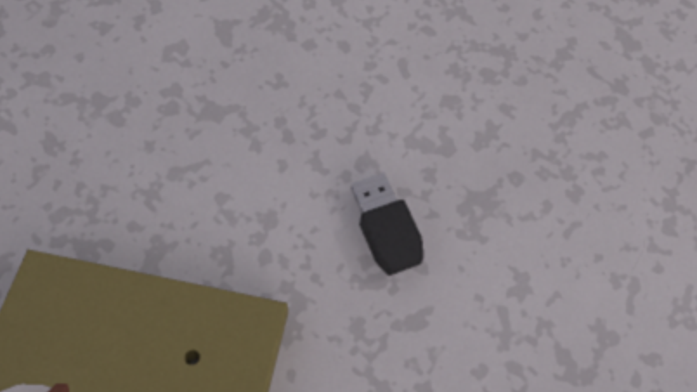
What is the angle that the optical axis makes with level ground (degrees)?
65 degrees.
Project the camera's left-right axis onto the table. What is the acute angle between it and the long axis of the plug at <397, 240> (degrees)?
68 degrees.
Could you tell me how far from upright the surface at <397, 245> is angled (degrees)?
84 degrees.
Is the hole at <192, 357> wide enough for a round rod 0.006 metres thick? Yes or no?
No.
